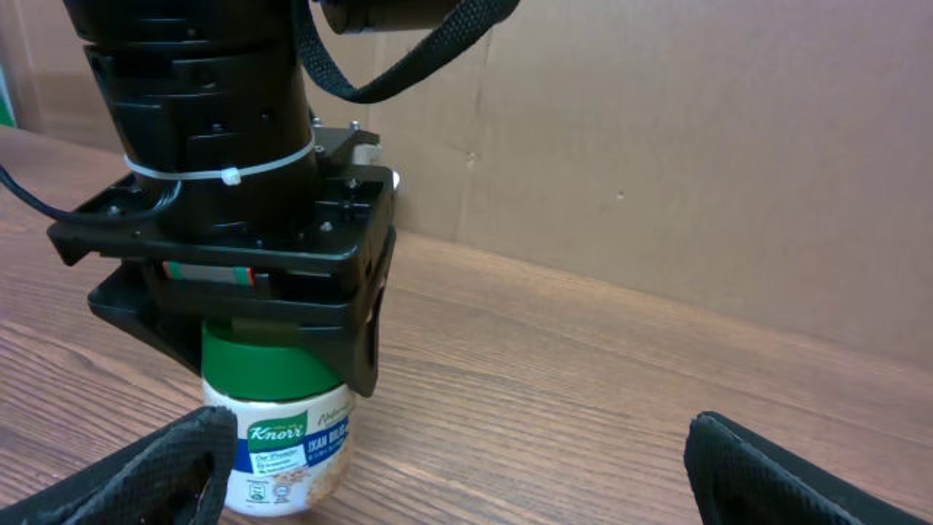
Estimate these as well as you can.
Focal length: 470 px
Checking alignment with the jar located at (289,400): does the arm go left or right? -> Left.
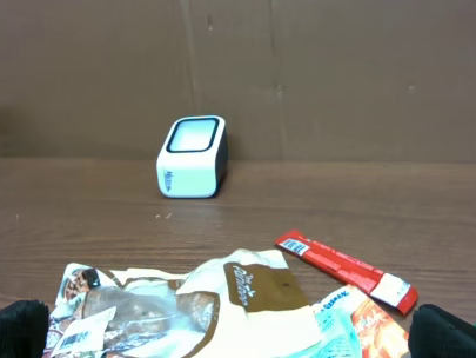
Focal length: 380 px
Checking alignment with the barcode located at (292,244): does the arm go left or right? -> Right.
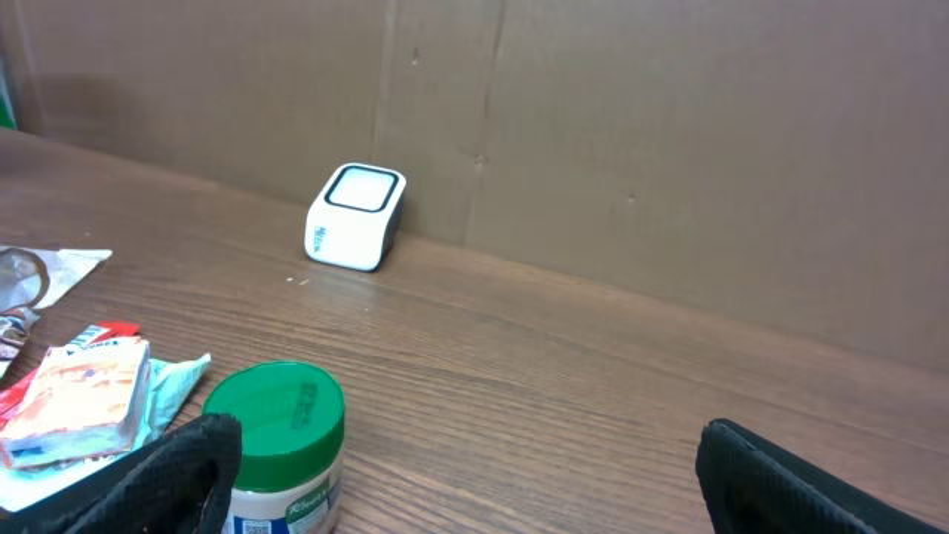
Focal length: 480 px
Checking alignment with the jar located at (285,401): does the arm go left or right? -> Left.
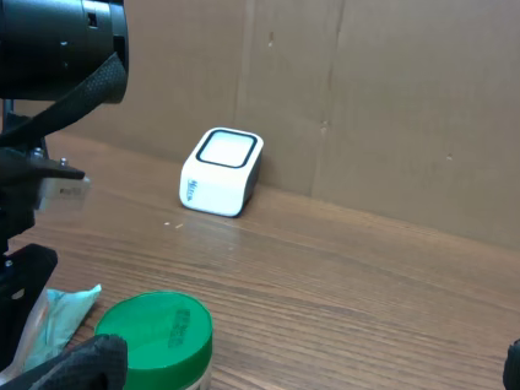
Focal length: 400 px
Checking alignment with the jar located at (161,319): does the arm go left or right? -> Left.
